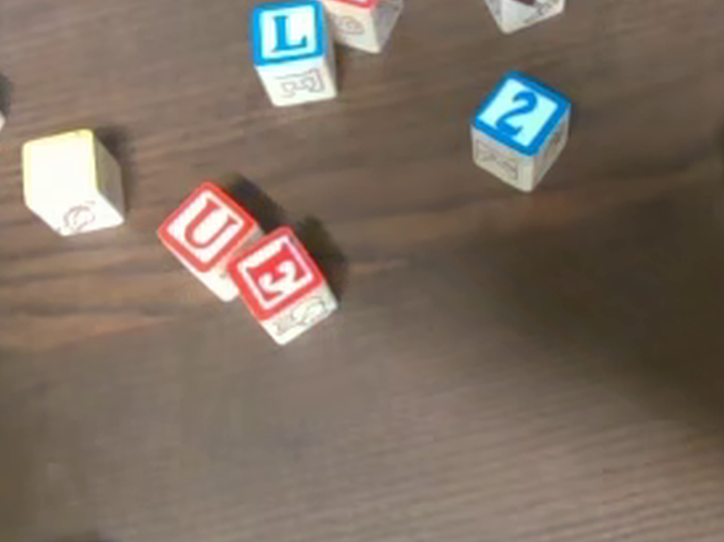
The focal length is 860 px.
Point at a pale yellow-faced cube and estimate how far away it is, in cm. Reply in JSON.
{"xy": [72, 175], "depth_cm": 35.0}
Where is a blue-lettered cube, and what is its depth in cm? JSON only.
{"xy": [289, 22], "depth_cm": 36.0}
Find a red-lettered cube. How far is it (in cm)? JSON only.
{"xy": [278, 278], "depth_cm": 33.0}
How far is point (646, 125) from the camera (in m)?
0.37
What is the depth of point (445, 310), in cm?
35.3
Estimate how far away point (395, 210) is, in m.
0.37
